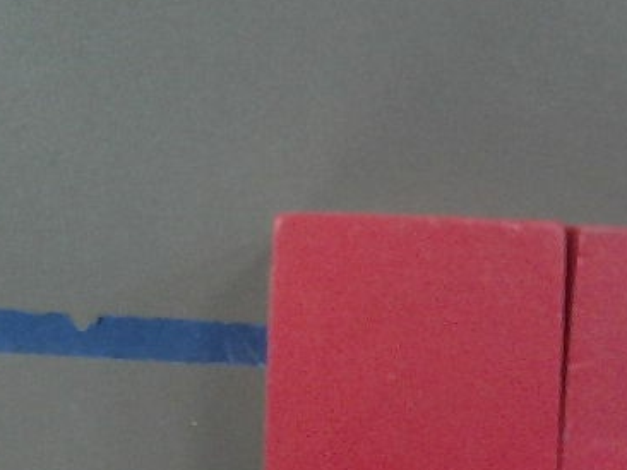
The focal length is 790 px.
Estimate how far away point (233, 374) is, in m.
0.184
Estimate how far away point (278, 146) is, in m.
0.184
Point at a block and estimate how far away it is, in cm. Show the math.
Position in the image: (417, 347)
Opposite edges: (268, 361), (559, 371)
Size in the image = √((559 - 268)² + (371 - 361)²) = 291 px
Actual size ≈ 5.1 cm
Distance = focal length × actual size / size in the image = 790 × 5.1 / 291 = 13.8 cm
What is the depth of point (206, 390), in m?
0.184
